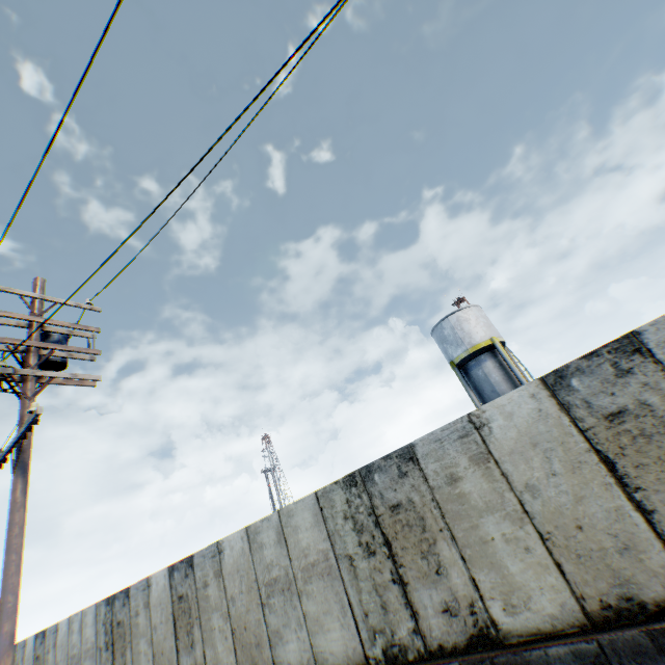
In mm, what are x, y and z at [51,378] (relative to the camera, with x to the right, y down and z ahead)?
(-5577, 917, 6598)

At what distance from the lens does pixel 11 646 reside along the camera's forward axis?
14.6 ft

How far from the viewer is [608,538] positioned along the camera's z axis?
14.0 feet

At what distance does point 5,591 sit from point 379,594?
5659 mm

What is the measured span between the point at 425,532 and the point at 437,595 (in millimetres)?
891

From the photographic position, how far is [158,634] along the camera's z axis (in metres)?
9.31

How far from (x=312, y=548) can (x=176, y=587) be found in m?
5.30

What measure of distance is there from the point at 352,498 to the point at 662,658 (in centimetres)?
438

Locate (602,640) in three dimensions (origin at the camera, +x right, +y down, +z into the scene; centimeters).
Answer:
(332, 380, 410)

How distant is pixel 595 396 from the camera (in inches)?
182

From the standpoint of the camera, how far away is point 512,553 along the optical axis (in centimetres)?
484

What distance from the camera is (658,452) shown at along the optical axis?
13.6 feet

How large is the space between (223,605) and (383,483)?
551 centimetres

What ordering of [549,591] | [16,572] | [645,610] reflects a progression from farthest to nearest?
[16,572] > [549,591] > [645,610]

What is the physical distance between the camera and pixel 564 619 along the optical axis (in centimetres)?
436

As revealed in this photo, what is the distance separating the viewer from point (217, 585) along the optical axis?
830cm

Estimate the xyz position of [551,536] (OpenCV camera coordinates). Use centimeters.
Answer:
(304, 284, 462)

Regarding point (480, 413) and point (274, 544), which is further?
point (274, 544)

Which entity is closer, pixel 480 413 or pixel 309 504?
pixel 480 413

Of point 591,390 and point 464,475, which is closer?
point 591,390

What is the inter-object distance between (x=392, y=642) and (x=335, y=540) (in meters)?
1.76

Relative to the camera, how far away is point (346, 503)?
6617mm

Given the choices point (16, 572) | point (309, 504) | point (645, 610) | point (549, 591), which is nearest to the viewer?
point (645, 610)
